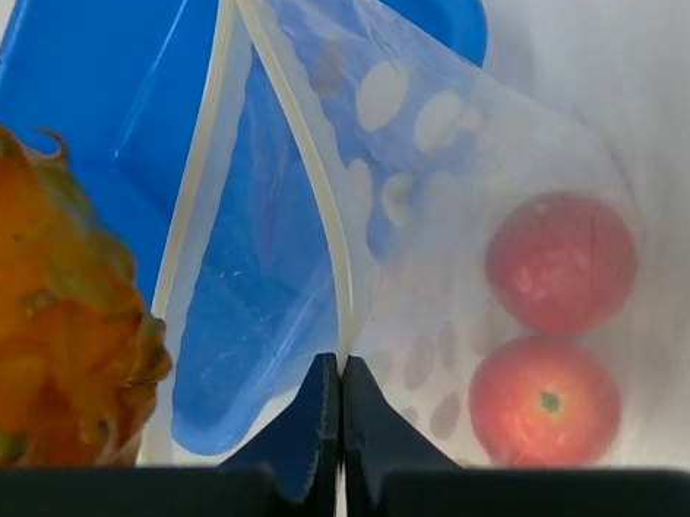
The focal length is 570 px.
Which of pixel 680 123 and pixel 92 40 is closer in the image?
pixel 680 123

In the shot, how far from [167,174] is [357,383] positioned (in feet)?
1.556

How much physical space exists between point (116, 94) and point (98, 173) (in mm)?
78

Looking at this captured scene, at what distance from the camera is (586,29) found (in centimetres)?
35.7

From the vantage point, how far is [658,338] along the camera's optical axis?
32.5cm

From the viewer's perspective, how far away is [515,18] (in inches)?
15.00

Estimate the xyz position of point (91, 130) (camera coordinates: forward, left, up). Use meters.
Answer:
(0.562, 0.246, 0.124)

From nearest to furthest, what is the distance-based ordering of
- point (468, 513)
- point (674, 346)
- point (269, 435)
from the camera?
point (468, 513) < point (269, 435) < point (674, 346)

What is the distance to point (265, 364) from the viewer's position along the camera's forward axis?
32.0 cm

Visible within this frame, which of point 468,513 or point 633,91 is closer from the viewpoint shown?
point 468,513

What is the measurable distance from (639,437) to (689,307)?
0.081 metres

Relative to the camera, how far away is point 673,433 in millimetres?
317

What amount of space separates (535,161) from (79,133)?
1.405 feet

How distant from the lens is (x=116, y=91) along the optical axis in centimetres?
55.8

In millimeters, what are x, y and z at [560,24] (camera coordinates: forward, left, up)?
(365, -135, 146)

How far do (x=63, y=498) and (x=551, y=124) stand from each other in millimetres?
369

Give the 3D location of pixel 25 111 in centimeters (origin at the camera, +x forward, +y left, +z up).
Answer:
(52.0, 28.7, 13.1)

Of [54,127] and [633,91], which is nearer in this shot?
[633,91]

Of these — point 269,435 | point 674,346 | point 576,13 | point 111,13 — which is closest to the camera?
point 269,435

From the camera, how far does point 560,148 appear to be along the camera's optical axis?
353 mm

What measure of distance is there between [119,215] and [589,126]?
39.8 cm

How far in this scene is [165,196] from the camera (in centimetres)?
54.8

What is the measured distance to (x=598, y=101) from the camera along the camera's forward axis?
1.149 feet
